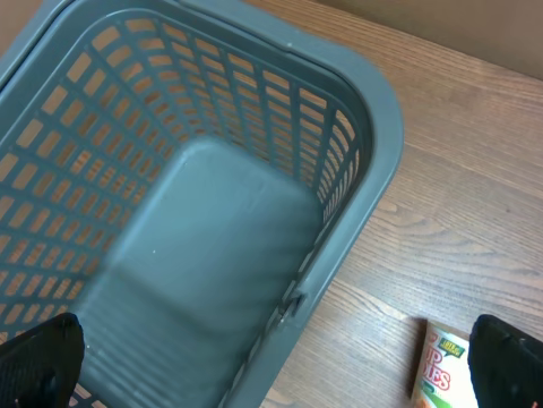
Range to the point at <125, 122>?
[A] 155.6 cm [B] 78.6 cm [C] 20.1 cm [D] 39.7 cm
D

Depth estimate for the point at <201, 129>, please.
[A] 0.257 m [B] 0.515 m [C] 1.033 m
B

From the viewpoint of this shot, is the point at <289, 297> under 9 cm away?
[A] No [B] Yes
A

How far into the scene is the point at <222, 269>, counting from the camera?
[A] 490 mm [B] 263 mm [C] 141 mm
A

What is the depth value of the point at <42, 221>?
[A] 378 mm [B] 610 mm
A

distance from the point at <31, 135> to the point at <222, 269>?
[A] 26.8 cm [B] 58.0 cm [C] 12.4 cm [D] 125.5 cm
A

